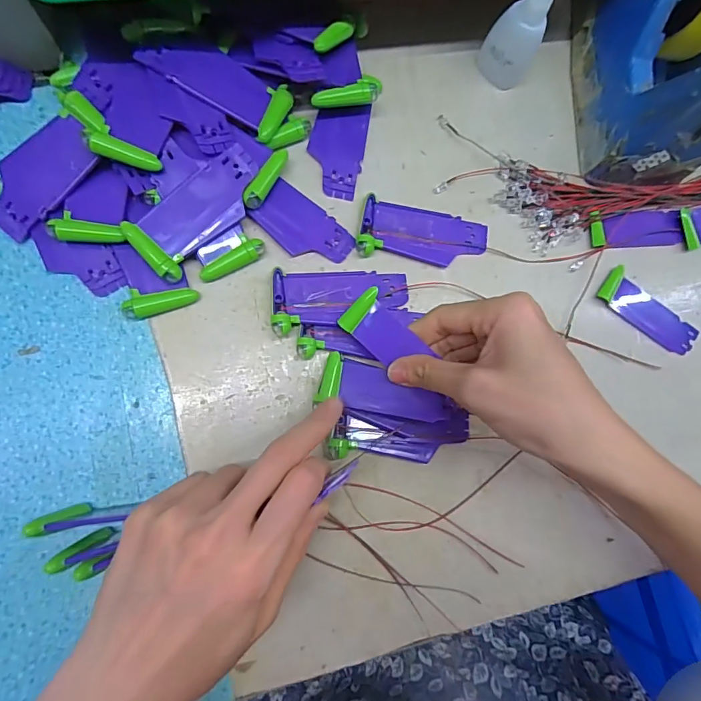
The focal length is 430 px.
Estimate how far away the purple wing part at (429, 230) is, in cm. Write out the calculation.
Endpoints: (360, 222), (484, 252)
Real size ≈ 8.7 cm
Size in pixels = √((484 − 360)² + (252 − 222)²) = 128 px
Distance from the camera = focal length × real size ÷ size in pixels = 430 × 8.7 ÷ 128 = 29.2 cm
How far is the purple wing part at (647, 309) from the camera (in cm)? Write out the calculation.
Endpoints: (606, 276), (691, 350)
Real size ≈ 8.1 cm
Size in pixels = √((691 − 606)² + (350 − 276)²) = 113 px
Distance from the camera = focal length × real size ÷ size in pixels = 430 × 8.1 ÷ 113 = 30.8 cm
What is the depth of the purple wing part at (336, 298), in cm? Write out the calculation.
Endpoints: (271, 300), (406, 302)
Real size ≈ 8.8 cm
Size in pixels = √((406 − 271)² + (302 − 300)²) = 135 px
Distance from the camera = focal length × real size ÷ size in pixels = 430 × 8.8 ÷ 135 = 28.0 cm
